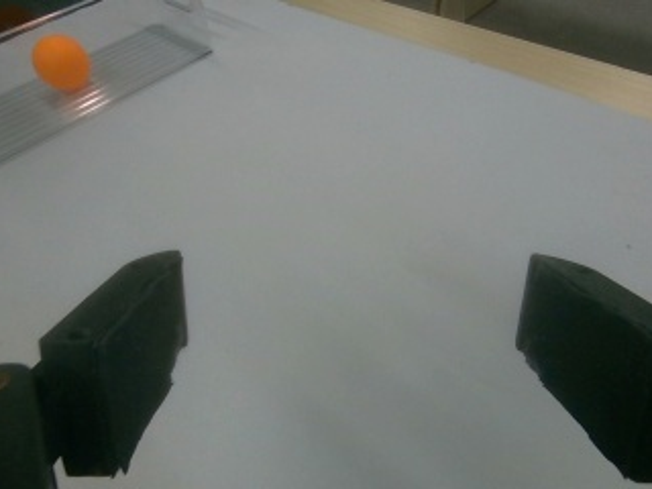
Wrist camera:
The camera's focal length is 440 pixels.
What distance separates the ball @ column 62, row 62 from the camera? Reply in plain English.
Looks like 32.8 centimetres.
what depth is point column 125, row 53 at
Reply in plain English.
Maybe 38.7 centimetres.
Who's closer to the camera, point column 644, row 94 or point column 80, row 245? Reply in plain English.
That's point column 80, row 245.
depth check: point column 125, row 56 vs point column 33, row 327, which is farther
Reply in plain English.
Point column 125, row 56, I'd say.
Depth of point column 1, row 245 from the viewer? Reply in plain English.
Estimated at 25.2 centimetres.
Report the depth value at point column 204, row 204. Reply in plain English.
26.5 centimetres or so.
